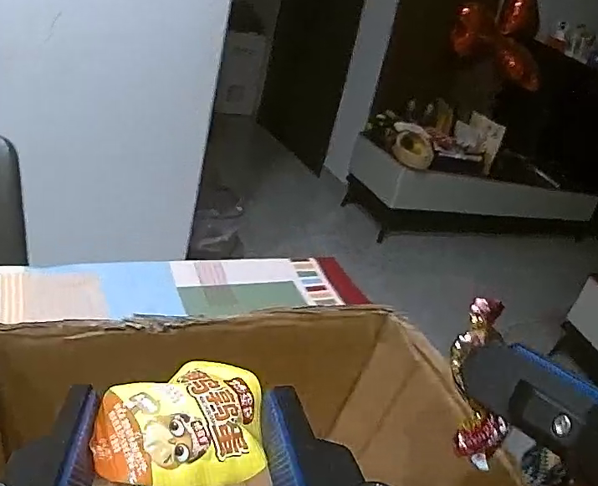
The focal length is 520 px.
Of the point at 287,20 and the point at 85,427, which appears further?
the point at 287,20

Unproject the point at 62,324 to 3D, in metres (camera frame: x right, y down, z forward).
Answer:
(-0.109, 0.038, 0.218)

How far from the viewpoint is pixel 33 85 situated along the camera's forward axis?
1054 mm

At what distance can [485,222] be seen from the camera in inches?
113.30

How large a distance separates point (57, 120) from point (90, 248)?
400 mm

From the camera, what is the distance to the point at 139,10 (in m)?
1.079

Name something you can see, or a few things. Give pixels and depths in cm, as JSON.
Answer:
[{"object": "open cardboard box", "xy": [406, 412], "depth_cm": 29.2}]

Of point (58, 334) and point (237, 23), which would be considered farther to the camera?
point (237, 23)

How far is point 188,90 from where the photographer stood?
125.0 centimetres

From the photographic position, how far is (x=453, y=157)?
238.5 cm

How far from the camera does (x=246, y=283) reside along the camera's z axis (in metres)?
0.556

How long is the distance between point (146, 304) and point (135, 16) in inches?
34.52

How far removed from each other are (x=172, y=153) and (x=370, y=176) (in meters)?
1.314

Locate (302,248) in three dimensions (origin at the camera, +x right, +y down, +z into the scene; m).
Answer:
(0.015, 0.024, 2.174)

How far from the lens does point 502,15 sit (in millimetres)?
2438

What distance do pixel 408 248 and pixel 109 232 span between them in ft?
5.006

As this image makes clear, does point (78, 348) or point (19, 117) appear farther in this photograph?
point (19, 117)

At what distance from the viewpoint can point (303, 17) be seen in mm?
2989
